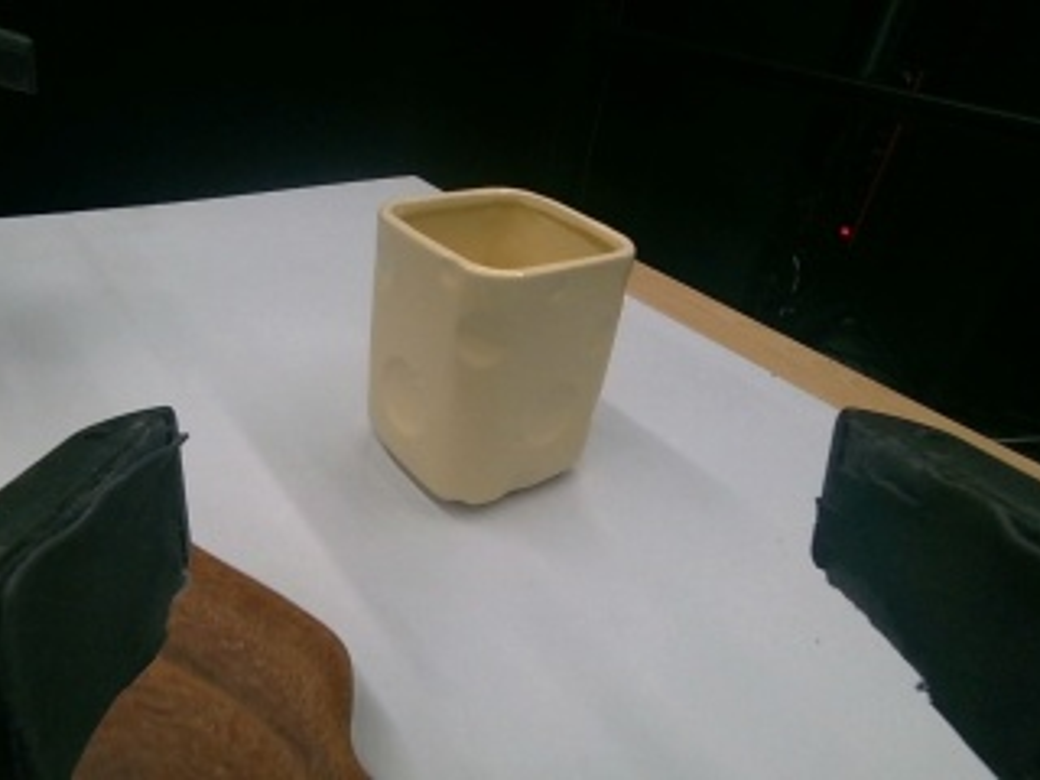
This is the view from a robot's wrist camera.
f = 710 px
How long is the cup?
5.4 inches
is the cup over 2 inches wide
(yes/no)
Yes
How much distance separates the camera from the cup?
9.8 inches
